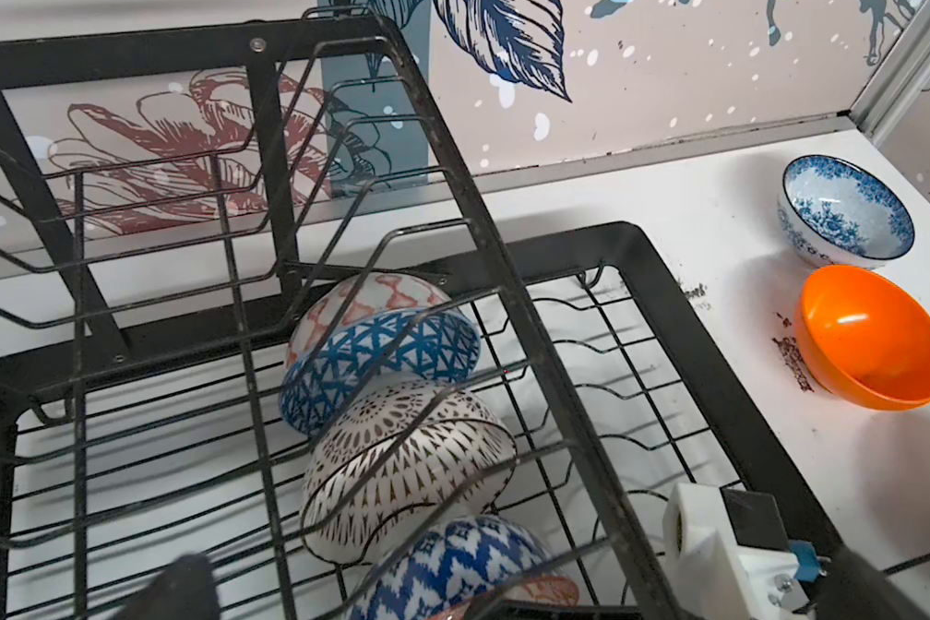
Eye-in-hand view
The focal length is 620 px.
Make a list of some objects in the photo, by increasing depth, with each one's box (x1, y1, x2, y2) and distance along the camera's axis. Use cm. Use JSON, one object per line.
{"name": "black white patterned bowl", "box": [300, 378, 516, 565], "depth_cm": 29.4}
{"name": "blue patterned bowl", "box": [280, 309, 481, 436], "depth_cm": 34.2}
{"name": "blue white patterned bowl", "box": [777, 155, 915, 268], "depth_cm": 60.0}

